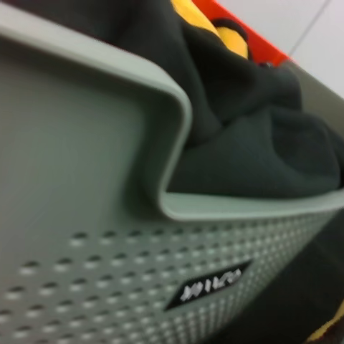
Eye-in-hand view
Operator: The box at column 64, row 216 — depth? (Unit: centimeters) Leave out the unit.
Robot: 10.8
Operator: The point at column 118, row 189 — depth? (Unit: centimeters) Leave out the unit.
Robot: 11.3
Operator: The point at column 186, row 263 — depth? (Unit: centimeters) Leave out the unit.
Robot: 16.9
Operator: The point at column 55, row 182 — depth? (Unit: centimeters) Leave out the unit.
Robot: 9.9
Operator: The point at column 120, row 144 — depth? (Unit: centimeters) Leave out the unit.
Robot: 10.2
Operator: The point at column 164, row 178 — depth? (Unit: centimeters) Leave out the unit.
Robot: 10.8
